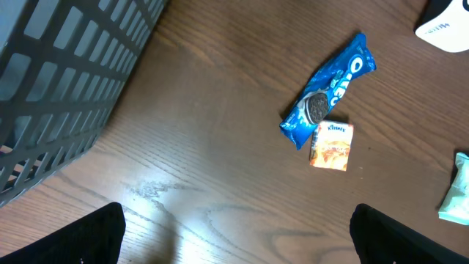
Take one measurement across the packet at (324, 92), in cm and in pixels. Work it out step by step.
True span ~ 17.6 cm
Edges: (285, 134), (366, 49)
Span in the image = sqrt((366 - 285)**2 + (134 - 49)**2) = 117 px
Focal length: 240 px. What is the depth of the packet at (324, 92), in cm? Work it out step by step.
Depth = focal length * true span / span in the image = 240 * 17.6 / 117 = 36.1 cm
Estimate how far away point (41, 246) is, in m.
0.06
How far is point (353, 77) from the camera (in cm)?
34.7
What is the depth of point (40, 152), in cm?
18.8
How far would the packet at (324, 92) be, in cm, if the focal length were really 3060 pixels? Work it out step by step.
Depth = focal length * true span / span in the image = 3060 * 17.6 / 117 = 460.3 cm
